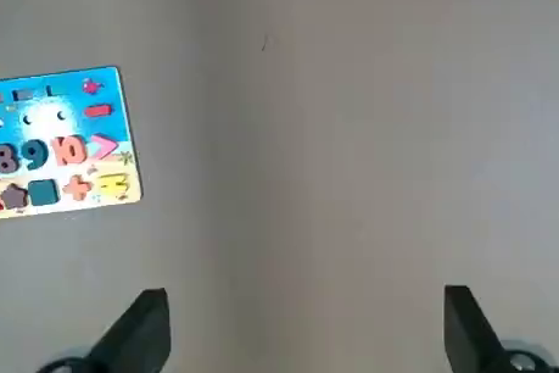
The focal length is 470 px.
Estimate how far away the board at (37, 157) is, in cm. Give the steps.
True size ≈ 17.7 cm
Endpoints: (27, 77), (44, 212)
Size in pixels = √((44 - 27)² + (212 - 77)²) = 136 px
Depth = focal length · true size / size in pixels = 470 · 17.7 / 136 = 61.2 cm
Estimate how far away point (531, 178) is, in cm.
61.9
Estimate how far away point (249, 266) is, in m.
0.637
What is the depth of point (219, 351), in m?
0.655
